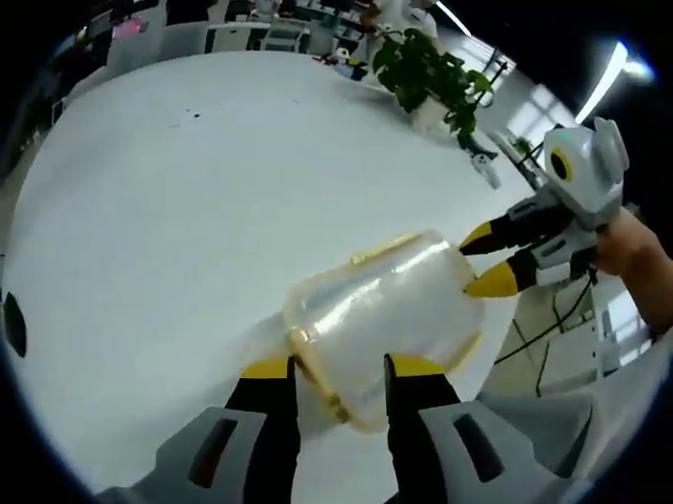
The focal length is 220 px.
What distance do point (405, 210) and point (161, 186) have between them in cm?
33.7

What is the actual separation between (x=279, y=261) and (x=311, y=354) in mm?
114

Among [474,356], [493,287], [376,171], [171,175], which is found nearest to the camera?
[493,287]

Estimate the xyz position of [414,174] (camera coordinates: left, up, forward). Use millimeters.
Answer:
(-139, 150, 394)

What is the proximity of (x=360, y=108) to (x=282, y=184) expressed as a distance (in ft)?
1.236

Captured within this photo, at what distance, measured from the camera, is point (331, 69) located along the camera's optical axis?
64.0 cm

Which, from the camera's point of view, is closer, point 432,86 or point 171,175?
point 171,175

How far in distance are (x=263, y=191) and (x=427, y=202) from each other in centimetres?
26.9

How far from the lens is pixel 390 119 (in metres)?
0.515

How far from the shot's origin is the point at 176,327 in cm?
14.1

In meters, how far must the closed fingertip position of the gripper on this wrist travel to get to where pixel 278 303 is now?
0.085

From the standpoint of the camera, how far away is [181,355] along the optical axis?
0.132 m

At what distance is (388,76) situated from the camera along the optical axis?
49.3cm

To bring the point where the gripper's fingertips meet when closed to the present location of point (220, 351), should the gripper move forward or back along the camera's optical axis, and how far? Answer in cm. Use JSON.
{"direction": "forward", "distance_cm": 2.5}

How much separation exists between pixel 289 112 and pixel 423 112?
36.7 centimetres

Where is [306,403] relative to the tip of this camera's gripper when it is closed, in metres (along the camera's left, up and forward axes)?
(0.027, -0.075, 0.029)

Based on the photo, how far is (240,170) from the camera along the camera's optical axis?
0.244 m

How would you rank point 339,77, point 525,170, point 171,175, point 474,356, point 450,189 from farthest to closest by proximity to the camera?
point 525,170 → point 339,77 → point 450,189 → point 474,356 → point 171,175

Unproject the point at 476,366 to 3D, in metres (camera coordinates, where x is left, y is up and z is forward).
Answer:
(-0.183, -0.155, 0.233)

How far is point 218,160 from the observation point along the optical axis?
0.239 meters

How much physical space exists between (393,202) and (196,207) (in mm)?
266

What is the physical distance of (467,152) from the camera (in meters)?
0.660

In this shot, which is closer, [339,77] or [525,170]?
[339,77]

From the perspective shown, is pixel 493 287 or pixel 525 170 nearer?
pixel 493 287

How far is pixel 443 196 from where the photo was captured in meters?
0.397

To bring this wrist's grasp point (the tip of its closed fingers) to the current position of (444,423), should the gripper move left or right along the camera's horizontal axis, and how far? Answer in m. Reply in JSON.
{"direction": "right", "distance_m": 0.033}

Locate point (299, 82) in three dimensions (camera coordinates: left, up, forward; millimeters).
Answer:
(115, 457, 460)
